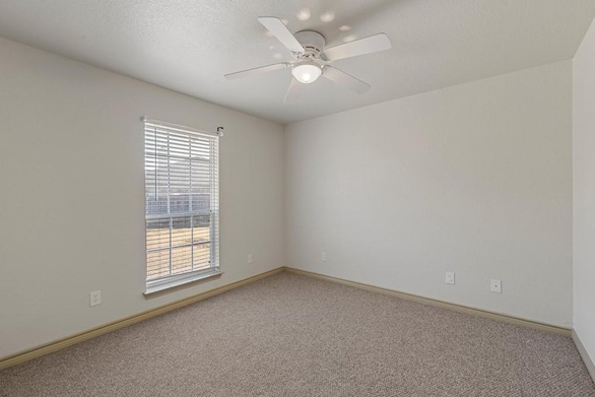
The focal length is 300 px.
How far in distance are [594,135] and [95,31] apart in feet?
11.5

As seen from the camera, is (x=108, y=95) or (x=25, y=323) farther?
(x=108, y=95)

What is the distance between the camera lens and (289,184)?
4.71m

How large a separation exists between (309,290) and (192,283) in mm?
1444

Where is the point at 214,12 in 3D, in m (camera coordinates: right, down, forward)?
(-0.52, -1.17, 1.83)

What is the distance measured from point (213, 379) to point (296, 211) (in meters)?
2.84

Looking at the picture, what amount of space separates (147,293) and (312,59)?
272 cm

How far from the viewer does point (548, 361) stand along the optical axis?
2.22 meters

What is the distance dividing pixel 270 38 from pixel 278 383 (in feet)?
7.89

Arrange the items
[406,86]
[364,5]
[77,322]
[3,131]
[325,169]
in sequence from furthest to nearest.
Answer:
[325,169]
[406,86]
[77,322]
[3,131]
[364,5]

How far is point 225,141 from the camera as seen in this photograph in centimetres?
384

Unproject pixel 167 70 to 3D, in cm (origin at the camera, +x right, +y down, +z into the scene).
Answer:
(-121, -118, 270)

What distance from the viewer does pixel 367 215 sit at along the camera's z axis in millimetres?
3871

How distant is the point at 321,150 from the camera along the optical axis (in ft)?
14.1

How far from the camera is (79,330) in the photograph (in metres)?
2.55

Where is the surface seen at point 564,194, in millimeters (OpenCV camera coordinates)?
(2321, -38, 2611)

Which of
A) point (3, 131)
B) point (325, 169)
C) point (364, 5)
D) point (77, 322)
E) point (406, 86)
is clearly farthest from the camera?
point (325, 169)

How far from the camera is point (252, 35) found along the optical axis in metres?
2.09

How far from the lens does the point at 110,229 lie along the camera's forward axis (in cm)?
276

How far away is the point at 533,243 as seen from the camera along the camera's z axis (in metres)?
2.76

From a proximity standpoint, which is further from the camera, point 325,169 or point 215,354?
point 325,169

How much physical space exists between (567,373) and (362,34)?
2.75m

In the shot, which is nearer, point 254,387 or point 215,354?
point 254,387
